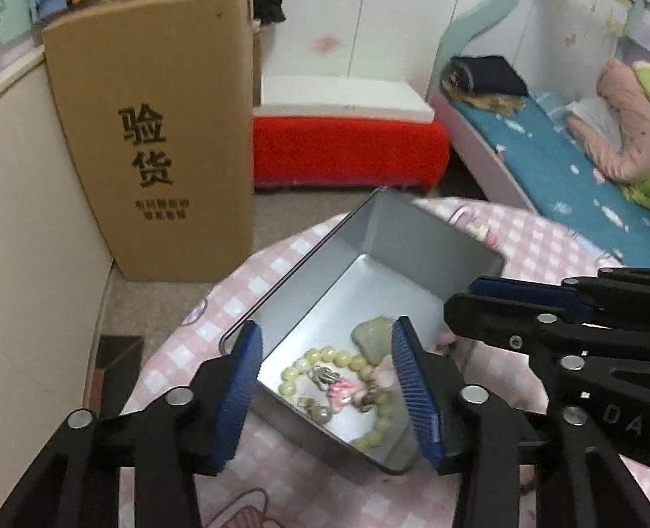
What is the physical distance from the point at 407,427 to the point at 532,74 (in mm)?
1837

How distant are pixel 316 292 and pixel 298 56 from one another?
4.295ft

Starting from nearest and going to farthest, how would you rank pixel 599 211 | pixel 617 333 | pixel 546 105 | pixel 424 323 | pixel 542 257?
1. pixel 617 333
2. pixel 424 323
3. pixel 542 257
4. pixel 599 211
5. pixel 546 105

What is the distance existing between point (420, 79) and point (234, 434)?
159.8cm

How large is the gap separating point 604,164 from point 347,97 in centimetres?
109.1

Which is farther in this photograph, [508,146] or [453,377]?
[508,146]

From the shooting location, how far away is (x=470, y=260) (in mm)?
208

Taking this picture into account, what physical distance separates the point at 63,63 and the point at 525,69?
1832 millimetres

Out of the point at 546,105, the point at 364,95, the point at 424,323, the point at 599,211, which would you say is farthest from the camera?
the point at 546,105

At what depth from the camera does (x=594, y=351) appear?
7.6 centimetres

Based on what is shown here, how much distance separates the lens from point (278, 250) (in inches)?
10.28

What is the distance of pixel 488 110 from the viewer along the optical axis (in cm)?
117.3

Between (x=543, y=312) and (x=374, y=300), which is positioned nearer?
(x=543, y=312)

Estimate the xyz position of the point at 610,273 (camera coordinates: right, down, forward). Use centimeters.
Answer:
(12.9, 0.6, 11.8)

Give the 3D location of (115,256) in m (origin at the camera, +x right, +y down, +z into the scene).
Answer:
(-0.644, -0.018, 0.934)

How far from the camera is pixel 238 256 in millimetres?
1010

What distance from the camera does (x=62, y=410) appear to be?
59.4cm

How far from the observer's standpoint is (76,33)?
43.2cm

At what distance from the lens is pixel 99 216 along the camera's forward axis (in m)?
0.811

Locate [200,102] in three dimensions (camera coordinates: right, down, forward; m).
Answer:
(-0.258, -0.329, 0.627)

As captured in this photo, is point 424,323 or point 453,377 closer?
point 453,377

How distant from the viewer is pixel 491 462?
5.2 cm

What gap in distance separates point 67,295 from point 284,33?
117.4 cm
